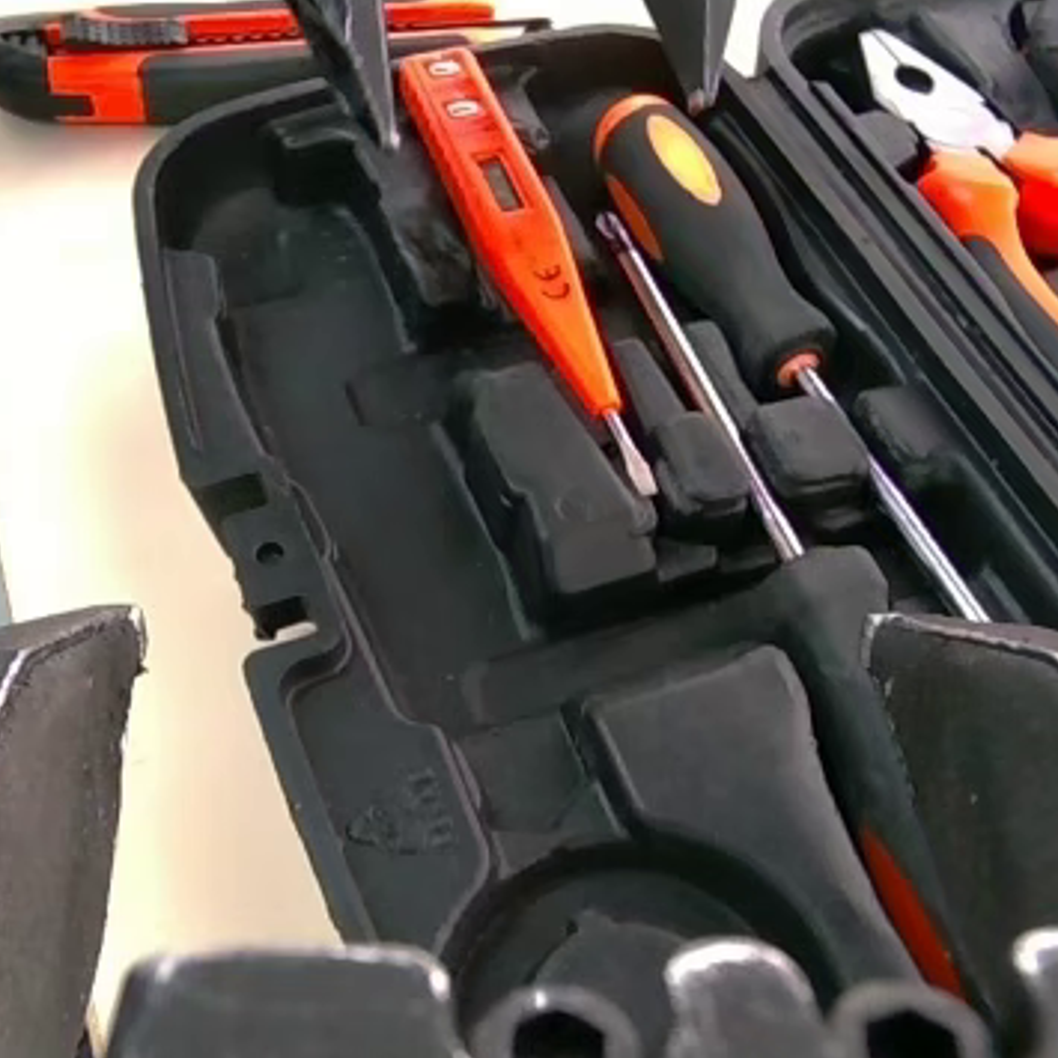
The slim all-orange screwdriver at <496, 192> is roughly 16 mm across.
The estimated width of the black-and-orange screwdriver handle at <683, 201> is 23 mm.
